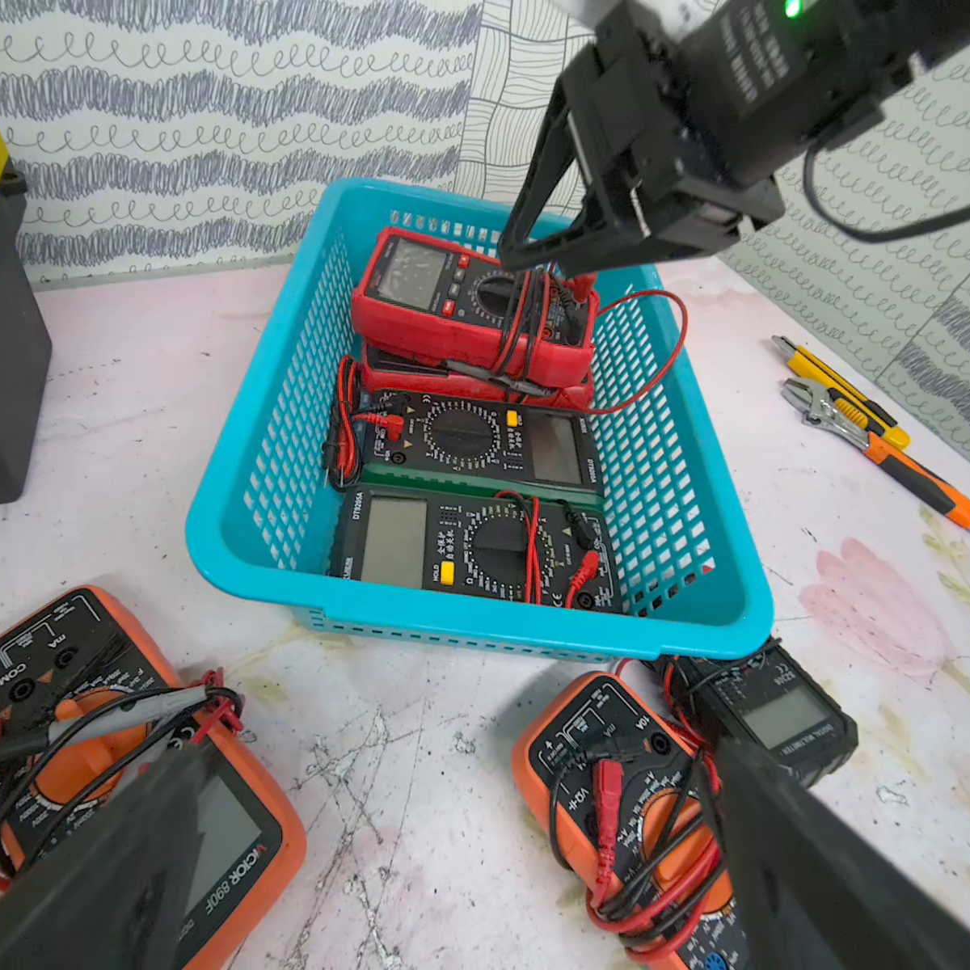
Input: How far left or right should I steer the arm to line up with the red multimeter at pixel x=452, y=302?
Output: 0.6 cm left
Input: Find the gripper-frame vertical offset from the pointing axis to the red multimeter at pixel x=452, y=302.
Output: 1.5 cm up
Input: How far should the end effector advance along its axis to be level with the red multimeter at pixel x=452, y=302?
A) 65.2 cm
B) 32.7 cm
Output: B
